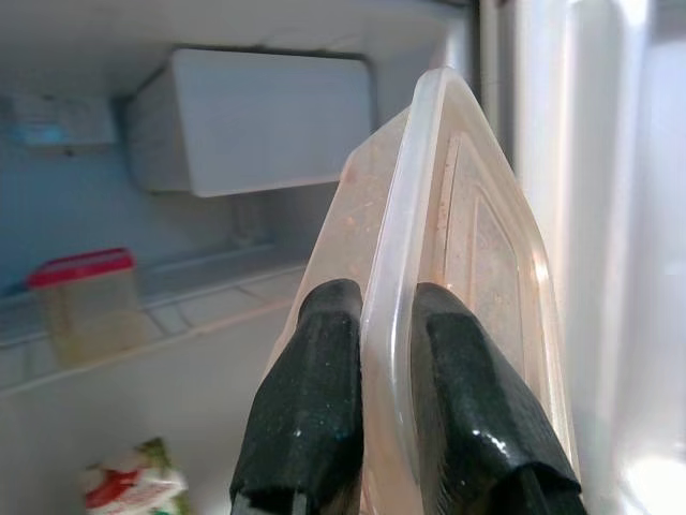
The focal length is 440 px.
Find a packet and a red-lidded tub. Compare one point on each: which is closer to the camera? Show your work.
Packet: pixel (128, 494), depth ≈ 35.1 cm
Red-lidded tub: pixel (86, 305), depth ≈ 30.7 cm
Compare the depths: 30.7 < 35.1
Closer to the camera: red-lidded tub
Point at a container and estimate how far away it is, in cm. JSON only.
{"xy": [472, 247], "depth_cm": 16.5}
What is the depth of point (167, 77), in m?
0.319
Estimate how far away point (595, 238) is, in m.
0.295
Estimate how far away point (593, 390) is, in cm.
32.0
